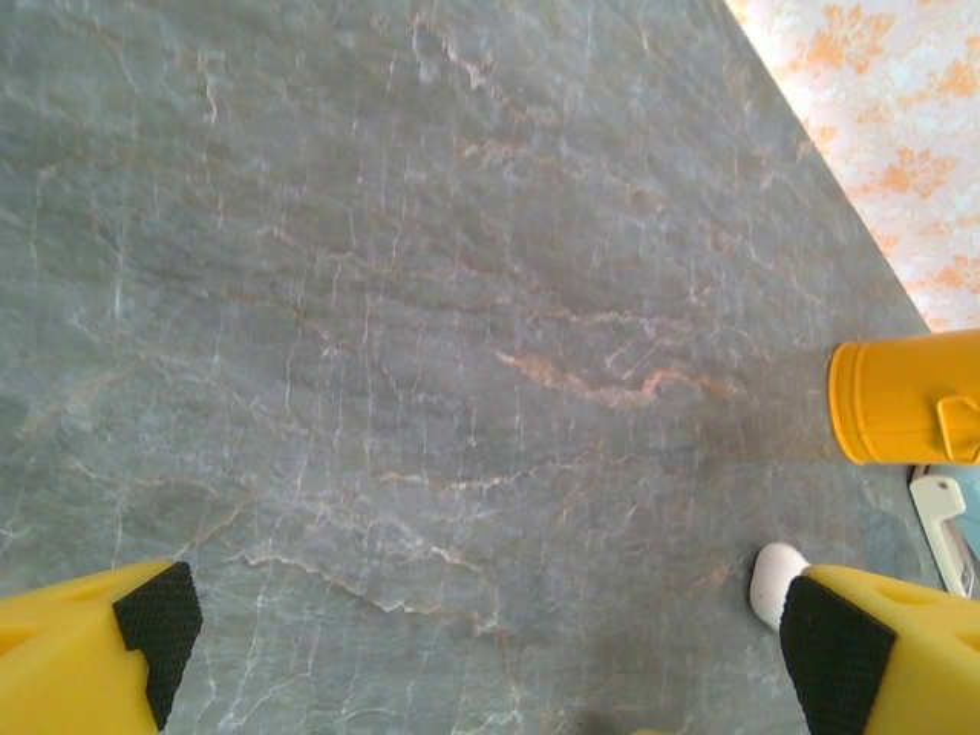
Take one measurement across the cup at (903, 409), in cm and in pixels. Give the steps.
Real span ~ 8.5 cm
Edge pixels: (903, 339), (903, 463)
Span in the image = 463 - 339 = 124 px
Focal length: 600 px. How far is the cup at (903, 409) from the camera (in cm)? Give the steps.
Distance from the camera = focal length * real span / span in the image = 600 * 8.5 / 124 = 41.1 cm
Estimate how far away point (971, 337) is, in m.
0.381
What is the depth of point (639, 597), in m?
0.279
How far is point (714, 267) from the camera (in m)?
0.351
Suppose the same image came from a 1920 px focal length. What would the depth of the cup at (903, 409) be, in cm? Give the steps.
Distance from the camera = focal length * real span / span in the image = 1920 * 8.5 / 124 = 131.6 cm
